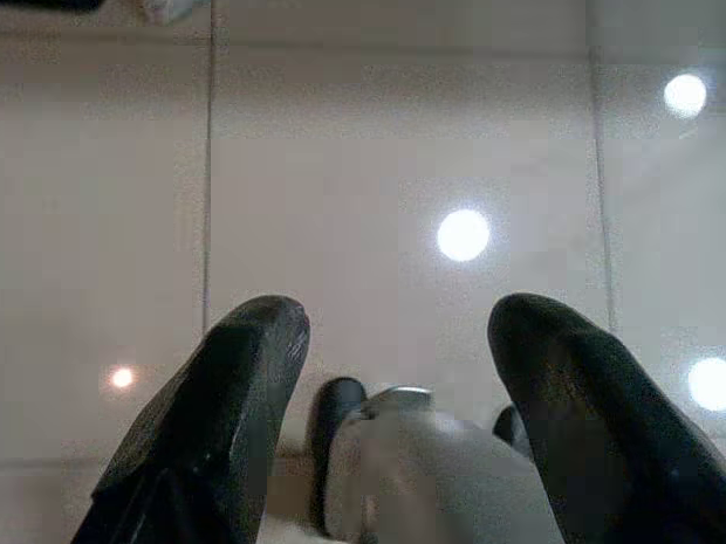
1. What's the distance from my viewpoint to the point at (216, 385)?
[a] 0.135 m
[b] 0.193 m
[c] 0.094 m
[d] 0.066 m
d
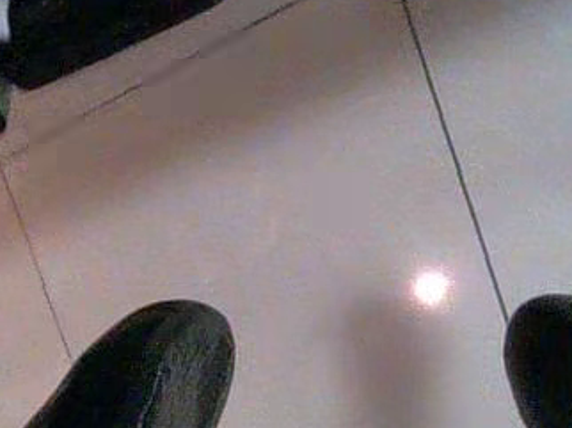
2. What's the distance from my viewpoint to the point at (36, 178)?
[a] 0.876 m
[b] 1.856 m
a
